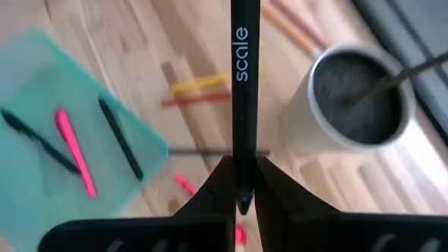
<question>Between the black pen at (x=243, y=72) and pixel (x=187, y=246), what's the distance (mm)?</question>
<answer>66 millimeters.</answer>
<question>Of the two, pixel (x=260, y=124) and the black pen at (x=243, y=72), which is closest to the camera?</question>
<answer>The black pen at (x=243, y=72).</answer>
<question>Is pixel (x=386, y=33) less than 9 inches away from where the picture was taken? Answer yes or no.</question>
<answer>No.</answer>
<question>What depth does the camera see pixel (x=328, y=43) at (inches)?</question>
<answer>18.5 inches.</answer>
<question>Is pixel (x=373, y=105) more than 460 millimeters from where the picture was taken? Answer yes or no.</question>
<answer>No.</answer>
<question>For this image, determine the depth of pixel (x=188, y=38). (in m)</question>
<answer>0.427 meters.</answer>
